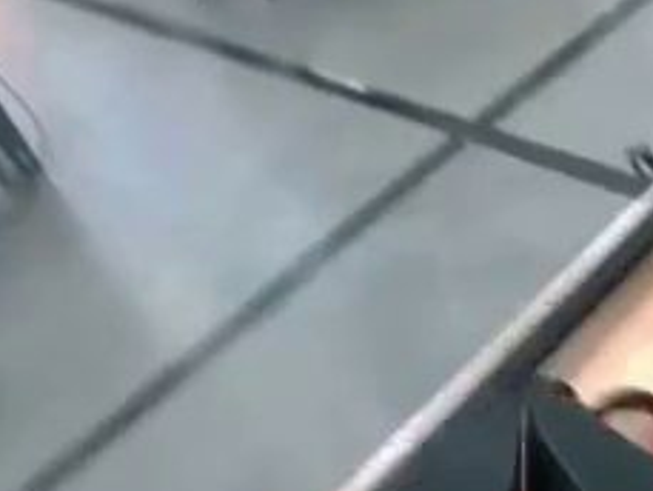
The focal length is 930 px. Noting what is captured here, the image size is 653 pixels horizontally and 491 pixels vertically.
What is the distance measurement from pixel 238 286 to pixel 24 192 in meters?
1.07

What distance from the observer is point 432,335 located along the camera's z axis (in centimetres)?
191.0

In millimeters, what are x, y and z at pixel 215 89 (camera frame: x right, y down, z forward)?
(-354, -510, 3140)

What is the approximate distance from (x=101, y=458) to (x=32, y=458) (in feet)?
0.57

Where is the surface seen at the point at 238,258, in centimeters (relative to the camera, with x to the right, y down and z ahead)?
(-21.4, 3.4, 237.1)

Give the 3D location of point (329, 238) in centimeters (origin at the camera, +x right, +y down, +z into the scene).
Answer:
(1.3, -1.6, 229.9)

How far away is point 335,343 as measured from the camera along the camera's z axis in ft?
6.54

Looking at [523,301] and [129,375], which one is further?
[129,375]

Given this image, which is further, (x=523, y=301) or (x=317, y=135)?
(x=317, y=135)

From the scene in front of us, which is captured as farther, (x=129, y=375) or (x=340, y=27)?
(x=340, y=27)

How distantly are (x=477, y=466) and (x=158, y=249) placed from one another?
2489mm

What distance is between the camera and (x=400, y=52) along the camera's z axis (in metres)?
2.92

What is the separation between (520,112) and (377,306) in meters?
0.75

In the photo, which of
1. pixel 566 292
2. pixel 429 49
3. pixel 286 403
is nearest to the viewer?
pixel 566 292

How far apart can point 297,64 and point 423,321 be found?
4.595 ft

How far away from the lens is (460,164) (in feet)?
7.70

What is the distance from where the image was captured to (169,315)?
2.28 meters

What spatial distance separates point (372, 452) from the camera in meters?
1.73

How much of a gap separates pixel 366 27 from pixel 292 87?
1.201 ft

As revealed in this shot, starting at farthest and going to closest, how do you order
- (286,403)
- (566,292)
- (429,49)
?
(429,49)
(286,403)
(566,292)

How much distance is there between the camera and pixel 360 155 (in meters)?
2.54

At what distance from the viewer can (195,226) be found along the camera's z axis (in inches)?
100.65

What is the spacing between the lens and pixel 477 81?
262.3 cm
